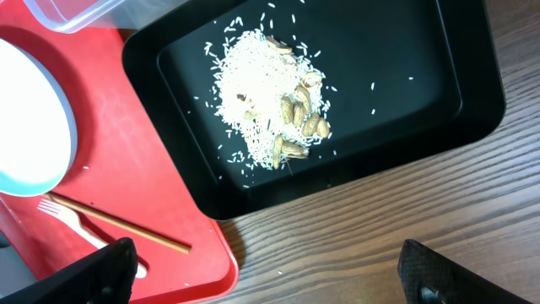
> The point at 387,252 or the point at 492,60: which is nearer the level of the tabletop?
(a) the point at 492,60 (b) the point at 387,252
b
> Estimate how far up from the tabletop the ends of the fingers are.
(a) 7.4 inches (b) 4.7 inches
a
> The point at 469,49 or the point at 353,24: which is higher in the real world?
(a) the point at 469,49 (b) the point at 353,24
a
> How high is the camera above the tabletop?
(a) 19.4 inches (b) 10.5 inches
b
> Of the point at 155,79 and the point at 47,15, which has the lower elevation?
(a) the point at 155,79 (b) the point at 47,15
a
